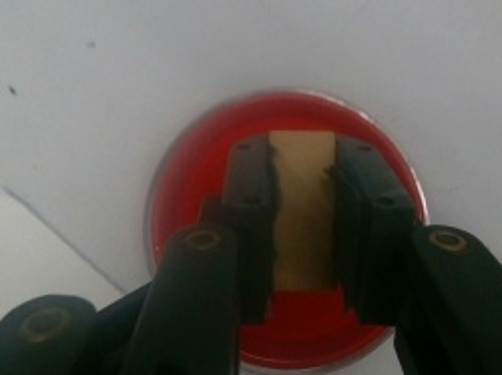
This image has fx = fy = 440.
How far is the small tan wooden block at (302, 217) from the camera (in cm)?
9.5
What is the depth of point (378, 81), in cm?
14.8
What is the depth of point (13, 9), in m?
0.146
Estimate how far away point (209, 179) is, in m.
0.124
